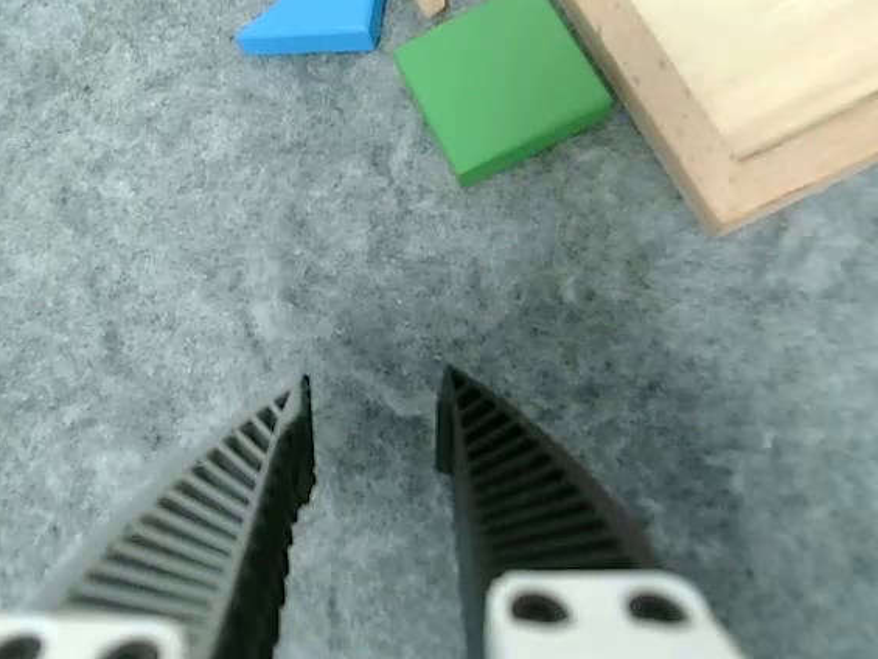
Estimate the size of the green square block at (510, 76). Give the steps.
True size ≈ 3.3 cm
Edge pixels: (427, 120), (575, 44)
Size in the image = √((575 - 427)² + (120 - 44)²) = 166 px
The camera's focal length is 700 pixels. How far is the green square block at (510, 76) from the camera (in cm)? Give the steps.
Depth = focal length × true size / size in the image = 700 × 3.3 / 166 = 13.9 cm
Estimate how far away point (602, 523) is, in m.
0.087
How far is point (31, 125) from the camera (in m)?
0.177
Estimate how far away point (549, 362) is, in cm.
13.7
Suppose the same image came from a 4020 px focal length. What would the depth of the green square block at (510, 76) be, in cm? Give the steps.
Depth = focal length × true size / size in the image = 4020 × 3.3 / 166 = 79.9 cm
